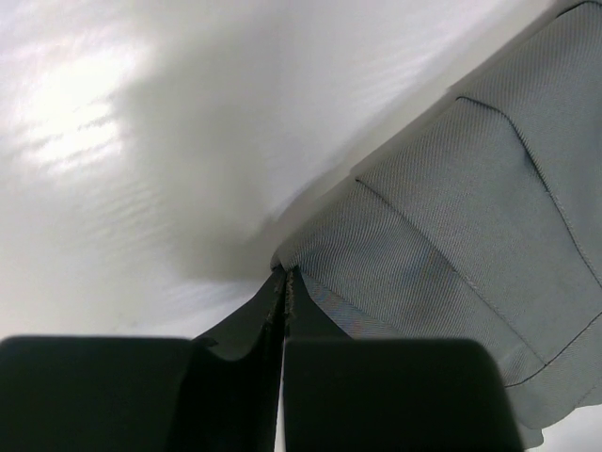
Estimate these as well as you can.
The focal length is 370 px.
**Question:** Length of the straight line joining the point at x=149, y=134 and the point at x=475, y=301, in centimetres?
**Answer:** 15 centimetres

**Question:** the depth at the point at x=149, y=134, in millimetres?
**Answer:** 118 millimetres

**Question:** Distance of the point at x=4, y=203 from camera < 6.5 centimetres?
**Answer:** no

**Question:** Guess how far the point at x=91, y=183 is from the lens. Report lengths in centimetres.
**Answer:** 12 centimetres

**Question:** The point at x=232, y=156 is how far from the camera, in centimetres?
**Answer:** 13 centimetres

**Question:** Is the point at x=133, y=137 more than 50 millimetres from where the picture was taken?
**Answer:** yes

